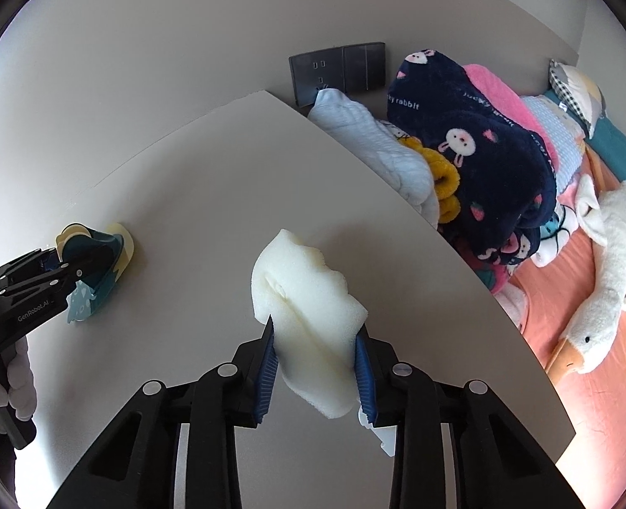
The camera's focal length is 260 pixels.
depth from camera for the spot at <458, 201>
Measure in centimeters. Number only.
27.7

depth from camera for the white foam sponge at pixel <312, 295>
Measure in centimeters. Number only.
10.6

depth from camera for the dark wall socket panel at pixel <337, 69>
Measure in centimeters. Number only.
31.1

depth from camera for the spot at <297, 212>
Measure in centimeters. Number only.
17.9

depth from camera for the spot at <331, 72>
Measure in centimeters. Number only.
31.0

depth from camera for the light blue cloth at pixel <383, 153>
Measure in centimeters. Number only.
24.6

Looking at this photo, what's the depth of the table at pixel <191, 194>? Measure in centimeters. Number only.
20.3

